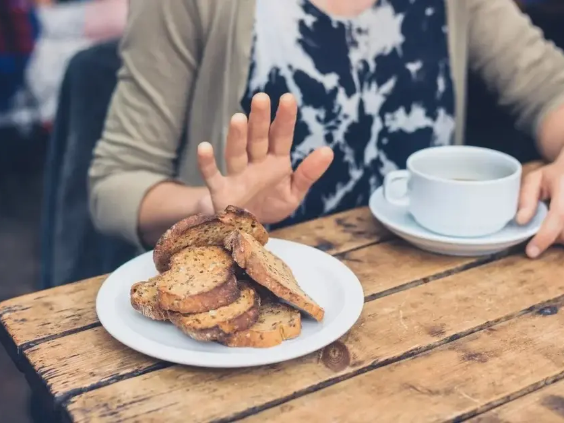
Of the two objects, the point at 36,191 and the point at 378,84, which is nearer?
the point at 378,84

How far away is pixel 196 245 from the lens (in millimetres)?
843

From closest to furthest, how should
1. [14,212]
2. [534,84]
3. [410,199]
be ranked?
[410,199] < [534,84] < [14,212]

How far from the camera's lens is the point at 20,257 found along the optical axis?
276 centimetres

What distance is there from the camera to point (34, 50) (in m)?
3.25

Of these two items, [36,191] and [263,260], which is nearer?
[263,260]

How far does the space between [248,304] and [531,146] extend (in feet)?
3.89

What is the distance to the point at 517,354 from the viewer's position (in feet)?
2.44

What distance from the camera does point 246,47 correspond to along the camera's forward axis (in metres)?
1.19

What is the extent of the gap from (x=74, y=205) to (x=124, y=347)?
869 millimetres

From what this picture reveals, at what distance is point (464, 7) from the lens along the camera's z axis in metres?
1.35

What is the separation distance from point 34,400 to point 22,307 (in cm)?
44

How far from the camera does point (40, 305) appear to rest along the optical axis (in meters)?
0.83

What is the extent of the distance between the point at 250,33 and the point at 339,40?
16 cm

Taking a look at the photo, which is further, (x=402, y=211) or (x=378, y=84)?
(x=378, y=84)

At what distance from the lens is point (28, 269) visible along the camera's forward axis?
2666mm

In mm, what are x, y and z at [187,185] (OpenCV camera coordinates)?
(-149, -41, 1213)

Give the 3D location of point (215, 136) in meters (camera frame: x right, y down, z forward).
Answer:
(-0.11, -0.12, 1.27)

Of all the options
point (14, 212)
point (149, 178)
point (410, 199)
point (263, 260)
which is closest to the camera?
point (263, 260)

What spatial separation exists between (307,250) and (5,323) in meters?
0.35

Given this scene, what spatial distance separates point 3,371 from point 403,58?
146 cm

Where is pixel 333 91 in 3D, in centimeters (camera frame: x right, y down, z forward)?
(8, -20, 127)

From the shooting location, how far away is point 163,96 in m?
1.22
